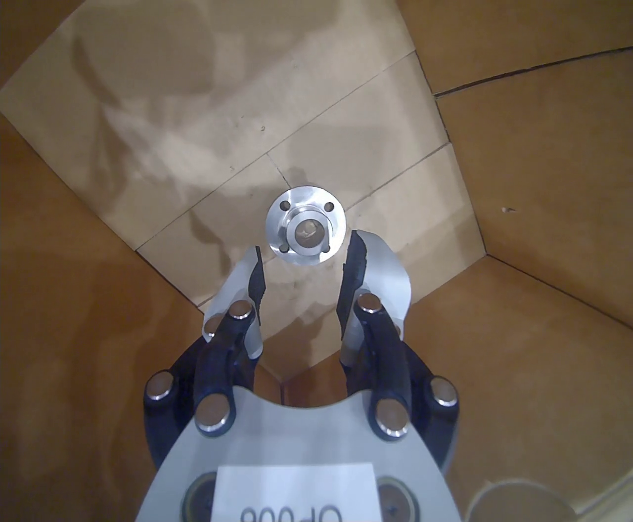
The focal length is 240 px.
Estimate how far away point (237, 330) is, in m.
0.08
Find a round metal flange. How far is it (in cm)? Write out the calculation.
Position in the image: (304, 225)
Edges: (265, 225), (345, 225)
Size in pixels = 345 - 265 = 80 px
Real size ~ 5.9 cm
Distance = focal length * real size / size in pixels = 240 * 5.9 / 80 = 17.7 cm
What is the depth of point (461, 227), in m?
0.20
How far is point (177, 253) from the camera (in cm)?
16.7
